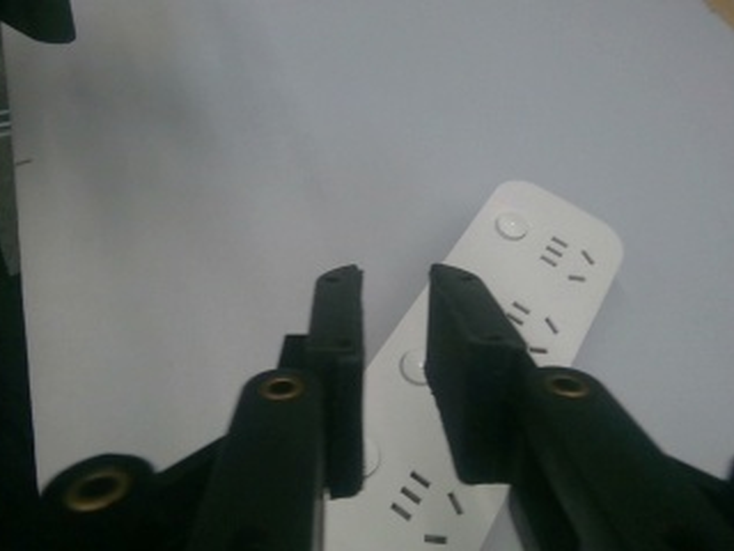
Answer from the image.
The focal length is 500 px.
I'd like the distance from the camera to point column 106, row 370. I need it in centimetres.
Roughly 21.5 centimetres
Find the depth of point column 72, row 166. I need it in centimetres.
Roughly 26.5 centimetres
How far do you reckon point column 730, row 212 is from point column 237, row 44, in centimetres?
Roughly 32.6 centimetres
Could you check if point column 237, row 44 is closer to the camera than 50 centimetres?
Yes
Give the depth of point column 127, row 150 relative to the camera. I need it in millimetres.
Roughly 275 millimetres
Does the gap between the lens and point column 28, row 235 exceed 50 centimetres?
No
